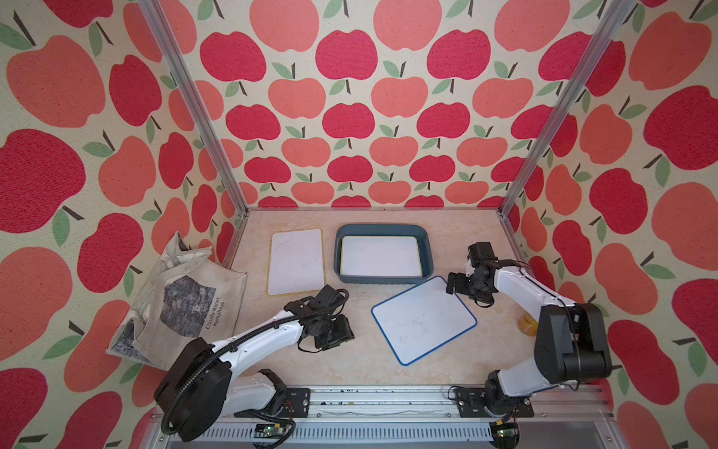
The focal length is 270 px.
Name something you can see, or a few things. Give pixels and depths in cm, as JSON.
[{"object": "dark teal storage box", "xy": [374, 254], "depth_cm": 105.1}]
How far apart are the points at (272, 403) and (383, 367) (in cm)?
32.3
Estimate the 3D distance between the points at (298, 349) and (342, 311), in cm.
14.4
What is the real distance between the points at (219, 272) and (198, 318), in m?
0.174
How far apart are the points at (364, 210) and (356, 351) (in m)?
0.629
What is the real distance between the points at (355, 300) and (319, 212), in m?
0.462
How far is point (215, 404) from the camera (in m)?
0.420
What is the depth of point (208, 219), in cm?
102.6
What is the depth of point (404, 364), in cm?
82.1
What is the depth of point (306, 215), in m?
1.217
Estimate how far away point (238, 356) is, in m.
0.459
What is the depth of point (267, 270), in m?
1.035
